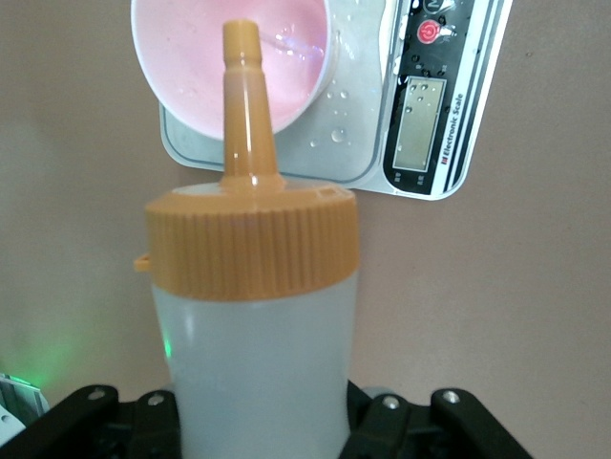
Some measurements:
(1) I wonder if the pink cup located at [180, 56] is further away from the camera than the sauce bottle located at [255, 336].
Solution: Yes.
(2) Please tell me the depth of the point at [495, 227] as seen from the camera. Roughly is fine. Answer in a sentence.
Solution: The camera sees the point at [495, 227] at a depth of 0.25 m.
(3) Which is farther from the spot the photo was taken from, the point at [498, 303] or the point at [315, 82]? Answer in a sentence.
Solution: Between the point at [315, 82] and the point at [498, 303], the one that lies farther from the camera is the point at [498, 303].
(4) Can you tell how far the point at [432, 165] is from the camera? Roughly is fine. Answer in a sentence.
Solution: The camera sees the point at [432, 165] at a depth of 0.23 m.
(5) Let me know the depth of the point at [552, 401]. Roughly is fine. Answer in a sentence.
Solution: The camera is separated from the point at [552, 401] by 0.29 m.
